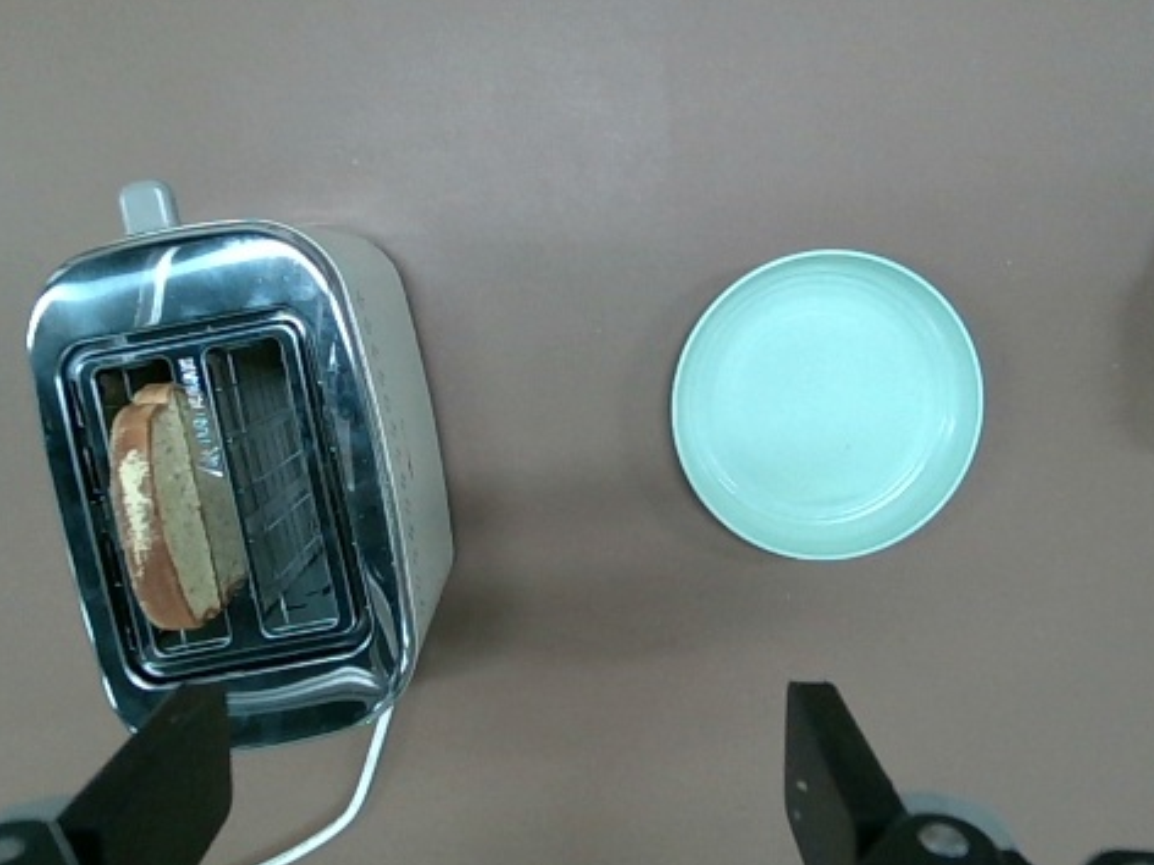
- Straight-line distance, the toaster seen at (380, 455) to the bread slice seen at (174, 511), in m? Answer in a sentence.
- That's roughly 0.091 m.
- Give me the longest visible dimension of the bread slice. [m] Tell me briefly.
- Roughly 0.107 m at its longest.
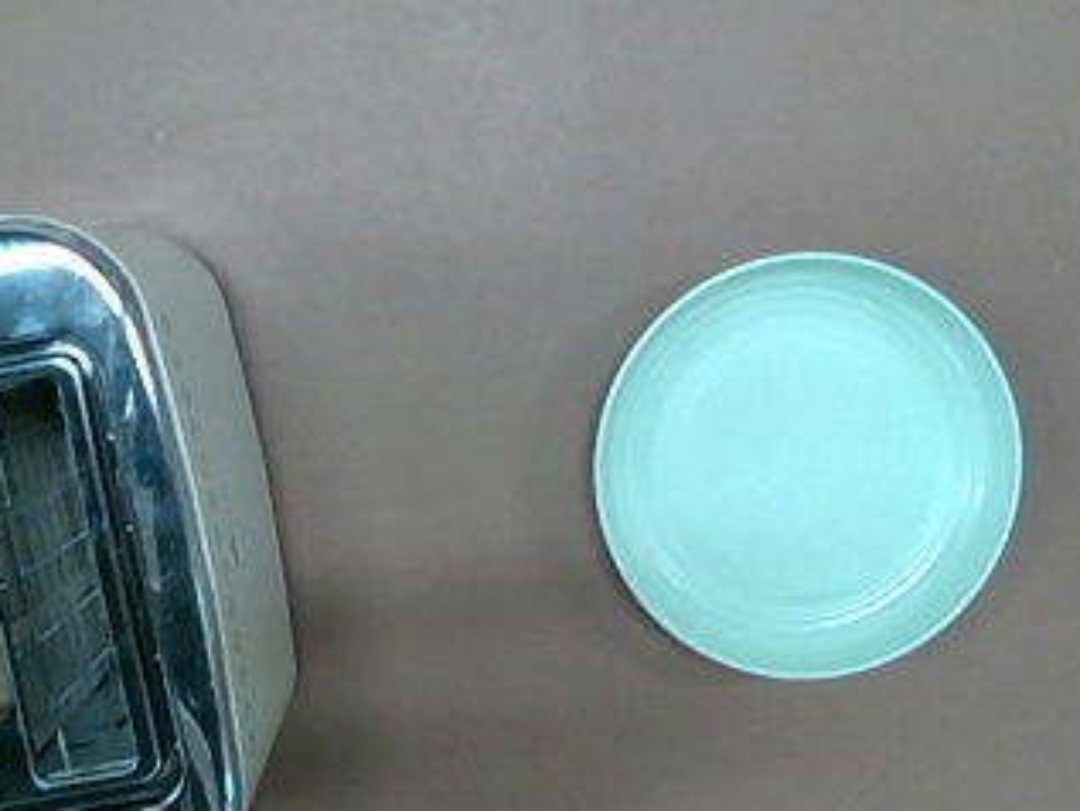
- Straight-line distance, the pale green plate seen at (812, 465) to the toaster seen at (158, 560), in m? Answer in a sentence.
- That's roughly 0.321 m.
